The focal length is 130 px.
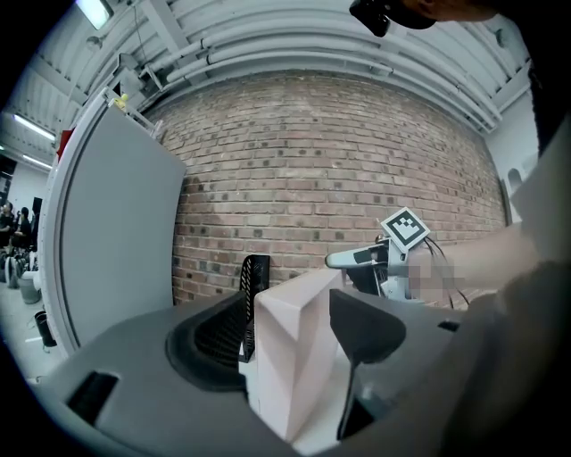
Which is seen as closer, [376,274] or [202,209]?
[376,274]

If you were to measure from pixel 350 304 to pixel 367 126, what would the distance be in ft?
3.160

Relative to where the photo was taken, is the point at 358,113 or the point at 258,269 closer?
the point at 258,269

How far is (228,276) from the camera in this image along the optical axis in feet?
1.894

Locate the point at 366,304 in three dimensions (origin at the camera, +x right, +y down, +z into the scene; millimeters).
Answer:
(39, 39, 56)

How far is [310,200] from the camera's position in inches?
23.42

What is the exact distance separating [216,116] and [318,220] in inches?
38.40

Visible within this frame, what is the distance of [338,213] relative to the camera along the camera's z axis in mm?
579

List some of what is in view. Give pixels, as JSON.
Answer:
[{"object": "folder", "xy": [291, 356]}]

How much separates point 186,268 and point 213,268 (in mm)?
173

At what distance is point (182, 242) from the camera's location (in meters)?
0.614

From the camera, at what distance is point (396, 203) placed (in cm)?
56.4

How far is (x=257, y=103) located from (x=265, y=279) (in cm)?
107.1

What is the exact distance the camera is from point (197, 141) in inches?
27.34

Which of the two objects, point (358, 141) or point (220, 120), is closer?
point (358, 141)

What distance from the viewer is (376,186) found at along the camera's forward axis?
0.582 metres

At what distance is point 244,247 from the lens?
590mm

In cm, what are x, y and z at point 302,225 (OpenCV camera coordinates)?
(6.4, -0.4, 58.4)
